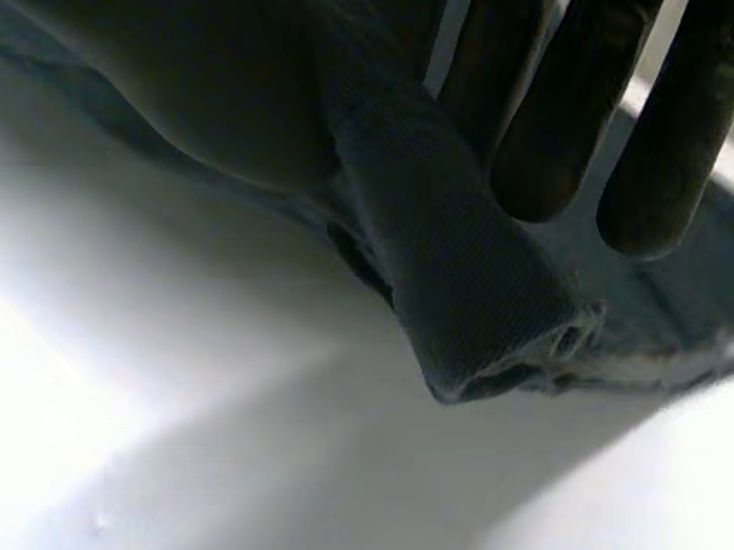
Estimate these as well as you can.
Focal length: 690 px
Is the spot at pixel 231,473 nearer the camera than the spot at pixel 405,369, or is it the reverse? Going with the spot at pixel 231,473.
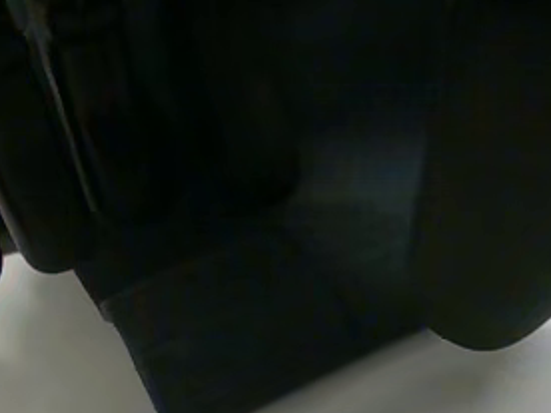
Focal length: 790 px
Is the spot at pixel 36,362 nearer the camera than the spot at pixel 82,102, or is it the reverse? Going with the spot at pixel 82,102.
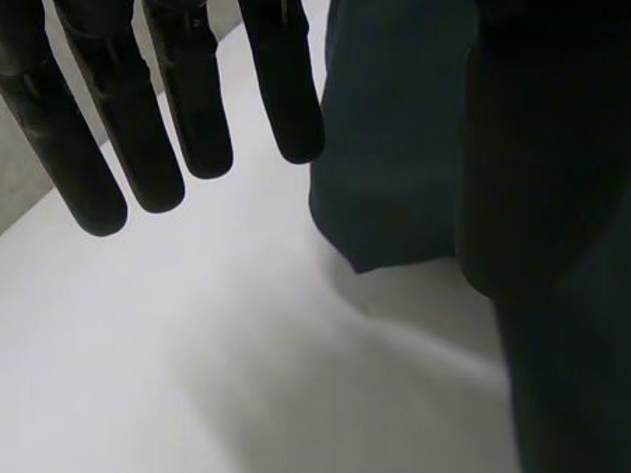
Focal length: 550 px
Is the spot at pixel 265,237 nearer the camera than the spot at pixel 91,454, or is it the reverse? Going with the spot at pixel 91,454.
